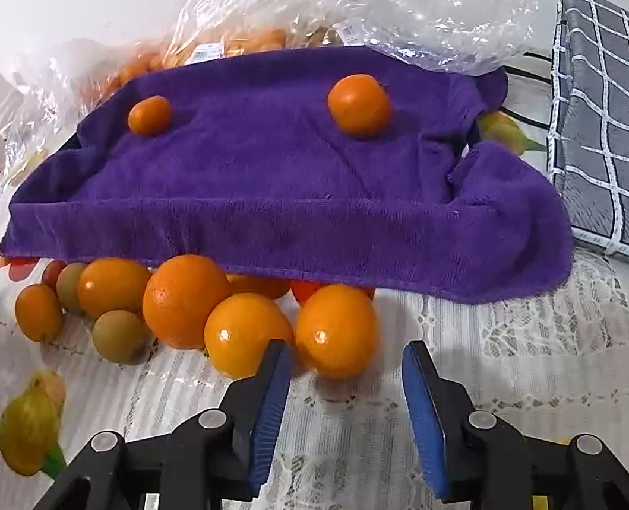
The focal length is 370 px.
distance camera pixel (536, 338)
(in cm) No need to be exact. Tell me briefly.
I'd say 13 centimeters.
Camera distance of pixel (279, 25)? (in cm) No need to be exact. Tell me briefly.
Around 35 centimeters.
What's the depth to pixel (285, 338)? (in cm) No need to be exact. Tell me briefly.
Estimated at 13 centimeters.
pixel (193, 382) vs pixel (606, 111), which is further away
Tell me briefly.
The more distant is pixel (606, 111).
